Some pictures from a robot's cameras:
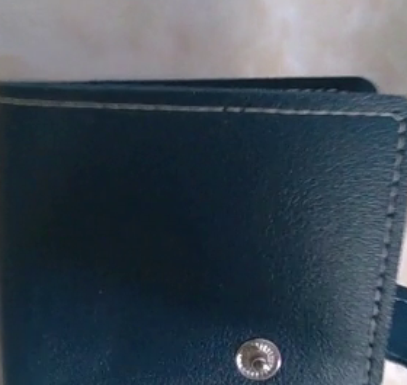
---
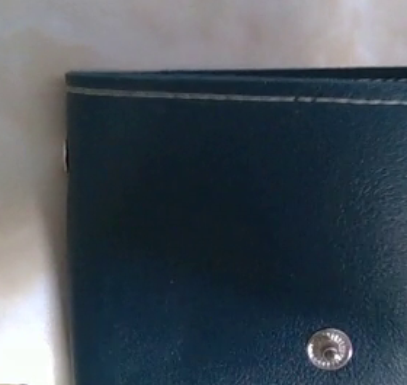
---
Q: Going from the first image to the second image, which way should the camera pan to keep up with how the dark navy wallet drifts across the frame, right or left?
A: right
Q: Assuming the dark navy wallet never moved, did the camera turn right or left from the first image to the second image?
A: left
